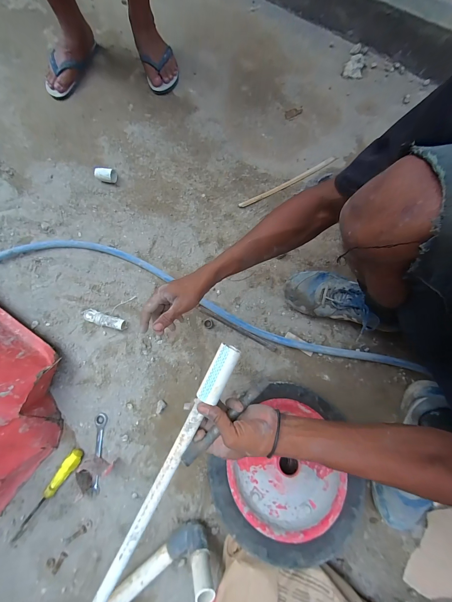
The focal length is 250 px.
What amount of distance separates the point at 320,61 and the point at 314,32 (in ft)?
0.33

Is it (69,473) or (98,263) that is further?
(98,263)

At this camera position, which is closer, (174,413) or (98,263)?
(174,413)

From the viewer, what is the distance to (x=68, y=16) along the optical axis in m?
0.70

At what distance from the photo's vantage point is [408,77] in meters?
0.72

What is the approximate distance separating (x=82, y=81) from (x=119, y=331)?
780mm

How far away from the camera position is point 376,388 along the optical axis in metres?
0.57

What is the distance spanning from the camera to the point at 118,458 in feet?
1.83

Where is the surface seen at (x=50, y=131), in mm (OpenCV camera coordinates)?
(-537, -518, 759)

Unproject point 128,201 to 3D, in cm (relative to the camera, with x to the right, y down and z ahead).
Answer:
(-27.5, -28.1, 70.0)

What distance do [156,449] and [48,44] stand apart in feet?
4.21

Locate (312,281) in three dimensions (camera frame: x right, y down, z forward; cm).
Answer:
(19.7, -4.5, 56.2)

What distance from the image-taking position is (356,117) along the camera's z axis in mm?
711

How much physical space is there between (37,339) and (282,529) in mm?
633

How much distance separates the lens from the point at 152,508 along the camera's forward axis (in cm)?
35.9

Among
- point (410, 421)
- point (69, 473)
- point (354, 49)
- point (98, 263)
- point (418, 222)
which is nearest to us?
point (418, 222)

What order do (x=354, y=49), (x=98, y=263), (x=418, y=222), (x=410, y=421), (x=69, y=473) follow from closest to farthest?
(x=418, y=222) < (x=410, y=421) < (x=69, y=473) < (x=98, y=263) < (x=354, y=49)

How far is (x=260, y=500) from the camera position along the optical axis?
46.1cm

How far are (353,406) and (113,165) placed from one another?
892 millimetres

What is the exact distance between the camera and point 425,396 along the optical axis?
1.630 ft

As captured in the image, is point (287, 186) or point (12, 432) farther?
point (287, 186)

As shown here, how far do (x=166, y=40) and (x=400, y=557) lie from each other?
4.800 ft

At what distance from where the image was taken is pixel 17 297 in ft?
2.10
